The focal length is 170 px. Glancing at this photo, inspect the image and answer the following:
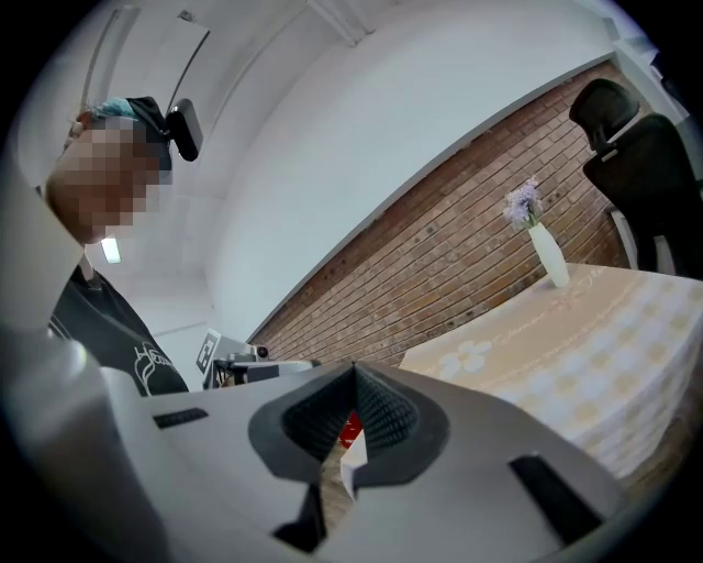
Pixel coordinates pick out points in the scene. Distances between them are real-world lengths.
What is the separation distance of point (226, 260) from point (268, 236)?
1089mm

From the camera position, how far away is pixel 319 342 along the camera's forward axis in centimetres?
130.5

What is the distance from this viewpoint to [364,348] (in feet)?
3.559

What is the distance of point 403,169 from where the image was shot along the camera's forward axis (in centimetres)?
68.7

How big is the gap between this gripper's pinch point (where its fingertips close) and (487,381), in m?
0.395

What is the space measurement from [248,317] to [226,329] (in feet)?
3.411

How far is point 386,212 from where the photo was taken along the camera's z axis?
89.7 centimetres

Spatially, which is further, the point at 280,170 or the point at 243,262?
the point at 243,262

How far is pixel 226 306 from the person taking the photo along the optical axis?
2018 millimetres

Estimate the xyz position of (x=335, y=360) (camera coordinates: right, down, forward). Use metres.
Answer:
(-0.142, 0.627, 1.238)

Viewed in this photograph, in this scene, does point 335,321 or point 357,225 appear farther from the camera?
point 335,321

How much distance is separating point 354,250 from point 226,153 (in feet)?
6.132

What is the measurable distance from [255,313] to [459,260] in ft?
5.924

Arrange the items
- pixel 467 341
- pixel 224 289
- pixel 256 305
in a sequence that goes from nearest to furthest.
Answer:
pixel 467 341
pixel 256 305
pixel 224 289

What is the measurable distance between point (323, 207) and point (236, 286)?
152.1 cm

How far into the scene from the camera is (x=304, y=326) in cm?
137.1

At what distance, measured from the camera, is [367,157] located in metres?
0.765

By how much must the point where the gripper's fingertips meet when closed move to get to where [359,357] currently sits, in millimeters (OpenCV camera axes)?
(51, 492, 1007)

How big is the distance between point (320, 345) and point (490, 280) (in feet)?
4.107

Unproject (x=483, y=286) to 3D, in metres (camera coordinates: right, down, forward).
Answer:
(0.632, 0.026, 0.685)

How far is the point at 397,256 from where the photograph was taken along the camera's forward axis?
89.8 cm

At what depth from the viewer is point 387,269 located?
3.079 feet

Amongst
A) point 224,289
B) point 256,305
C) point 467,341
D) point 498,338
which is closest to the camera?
point 498,338

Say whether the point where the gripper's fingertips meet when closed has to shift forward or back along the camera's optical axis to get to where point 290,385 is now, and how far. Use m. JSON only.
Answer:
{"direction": "back", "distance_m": 0.033}

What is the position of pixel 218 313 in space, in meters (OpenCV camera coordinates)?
(-2.315, 0.563, 2.351)

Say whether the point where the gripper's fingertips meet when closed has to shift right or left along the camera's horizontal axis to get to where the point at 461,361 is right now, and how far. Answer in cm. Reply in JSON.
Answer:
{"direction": "right", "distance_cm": 33.1}

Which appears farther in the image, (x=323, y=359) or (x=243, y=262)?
(x=243, y=262)
